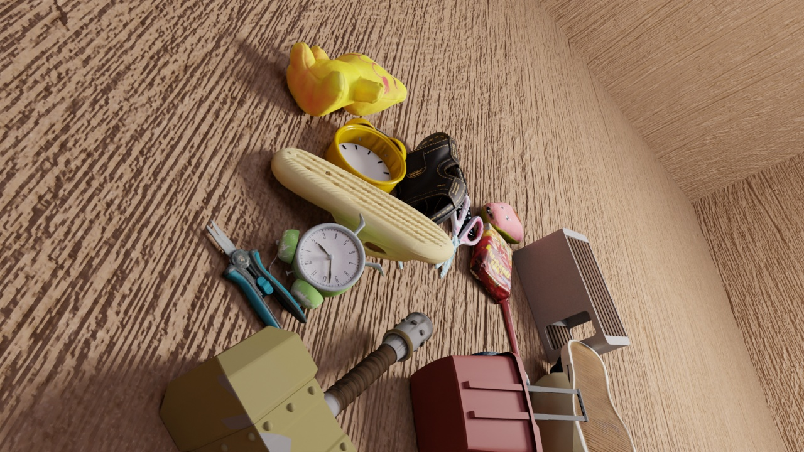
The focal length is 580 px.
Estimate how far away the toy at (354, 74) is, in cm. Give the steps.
Opposite edges: (286, 72), (406, 96)
Actual size parallel to the image plane: about 18.4 cm
Size in pixels = sqrt((406 - 286)^2 + (96 - 72)^2) = 122 px
Depth = focal length * actual size / size in pixels = 580 * 18.4 / 122 = 87.5 cm
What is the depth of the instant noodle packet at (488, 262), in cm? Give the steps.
Opposite edges: (485, 223), (498, 302)
Actual size parallel to the image plane: about 14.2 cm
Size in pixels = sqrt((498 - 485)^2 + (302 - 223)^2) = 80 px
Depth = focal length * actual size / size in pixels = 580 * 14.2 / 80 = 103.0 cm
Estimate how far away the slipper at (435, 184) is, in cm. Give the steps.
Opposite edges: (452, 139), (409, 205)
Actual size parallel to the image plane: about 12.4 cm
Size in pixels = sqrt((452 - 409)^2 + (205 - 139)^2) = 79 px
Depth = focal length * actual size / size in pixels = 580 * 12.4 / 79 = 91.0 cm
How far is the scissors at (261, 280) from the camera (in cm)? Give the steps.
Opposite edges: (209, 221), (305, 322)
Actual size parallel to the image plane: about 14.8 cm
Size in pixels = sqrt((305 - 209)^2 + (322 - 221)^2) = 139 px
Depth = focal length * actual size / size in pixels = 580 * 14.8 / 139 = 61.8 cm
